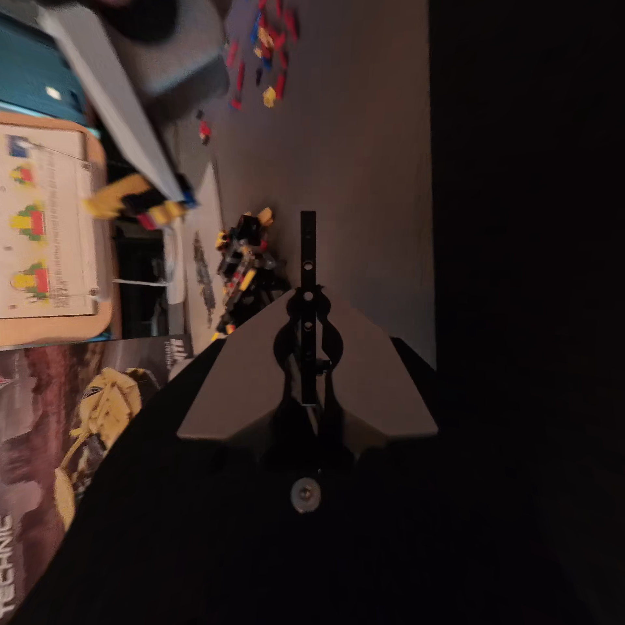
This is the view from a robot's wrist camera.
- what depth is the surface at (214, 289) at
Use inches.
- About 14.3 inches.
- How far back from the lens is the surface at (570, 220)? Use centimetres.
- About 7.5 centimetres from the camera.
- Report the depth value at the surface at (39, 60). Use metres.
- That's 2.935 metres.
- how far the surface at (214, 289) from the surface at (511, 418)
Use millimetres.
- Roughly 348 millimetres.
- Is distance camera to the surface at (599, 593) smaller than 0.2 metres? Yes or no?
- yes
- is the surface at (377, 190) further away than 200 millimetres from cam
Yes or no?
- no
